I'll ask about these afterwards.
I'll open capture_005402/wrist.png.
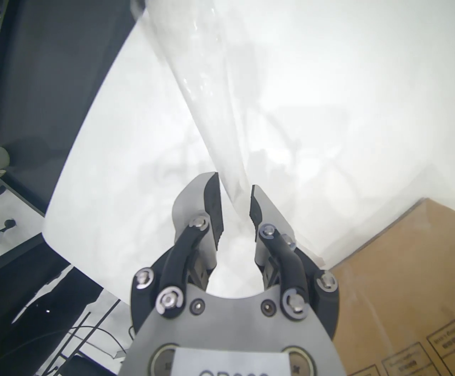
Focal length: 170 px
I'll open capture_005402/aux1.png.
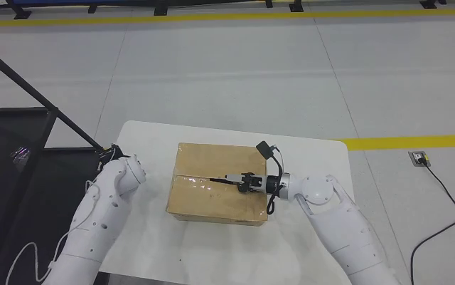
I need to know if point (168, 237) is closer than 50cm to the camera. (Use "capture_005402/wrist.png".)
Yep.

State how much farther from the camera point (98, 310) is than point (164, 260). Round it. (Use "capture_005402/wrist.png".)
110cm.

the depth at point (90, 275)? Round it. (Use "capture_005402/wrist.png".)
27cm.

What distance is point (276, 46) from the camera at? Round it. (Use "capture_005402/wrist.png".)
14cm.

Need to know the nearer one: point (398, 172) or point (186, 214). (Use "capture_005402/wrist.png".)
Point (186, 214).

